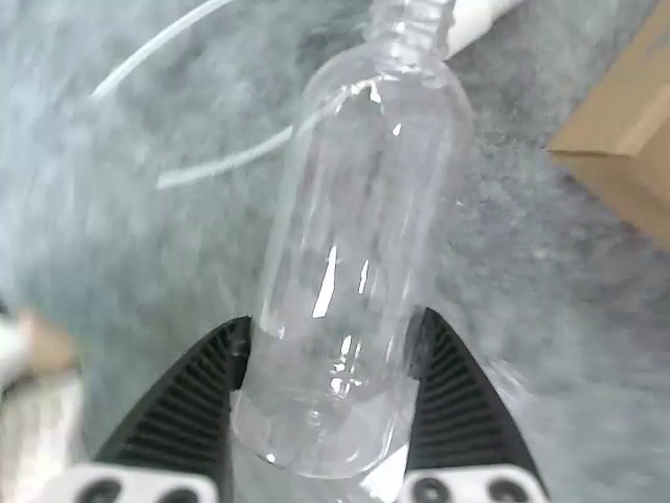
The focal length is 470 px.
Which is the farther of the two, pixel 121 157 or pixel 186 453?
pixel 121 157

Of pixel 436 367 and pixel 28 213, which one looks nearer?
pixel 436 367

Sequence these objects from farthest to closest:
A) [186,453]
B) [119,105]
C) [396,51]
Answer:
[119,105] > [396,51] > [186,453]

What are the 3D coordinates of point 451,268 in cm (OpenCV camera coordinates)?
(4.2, 0.6, 18.3)

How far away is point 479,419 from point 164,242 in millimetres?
137

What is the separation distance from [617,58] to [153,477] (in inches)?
7.14

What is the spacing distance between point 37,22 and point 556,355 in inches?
9.06

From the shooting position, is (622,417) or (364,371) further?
(622,417)

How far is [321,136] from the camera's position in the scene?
12.3cm

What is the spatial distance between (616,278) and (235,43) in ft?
0.541

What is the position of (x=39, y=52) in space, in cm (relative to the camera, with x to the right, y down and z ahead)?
(-10.9, -7.1, 16.8)

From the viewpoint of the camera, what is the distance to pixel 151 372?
0.650 feet

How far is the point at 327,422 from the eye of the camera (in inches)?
5.54

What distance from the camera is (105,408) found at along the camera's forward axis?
0.202 m

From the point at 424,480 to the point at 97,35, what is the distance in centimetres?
17.4

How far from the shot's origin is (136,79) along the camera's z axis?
0.169 metres

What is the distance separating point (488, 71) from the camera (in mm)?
165

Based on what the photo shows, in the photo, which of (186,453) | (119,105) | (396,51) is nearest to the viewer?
(186,453)

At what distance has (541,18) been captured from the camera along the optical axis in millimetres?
160

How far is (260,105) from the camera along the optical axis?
0.169 meters

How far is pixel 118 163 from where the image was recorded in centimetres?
17.7

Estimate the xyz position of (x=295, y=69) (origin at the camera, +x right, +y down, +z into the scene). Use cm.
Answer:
(-1.7, -6.4, 16.6)

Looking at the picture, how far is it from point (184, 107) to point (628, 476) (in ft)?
0.777
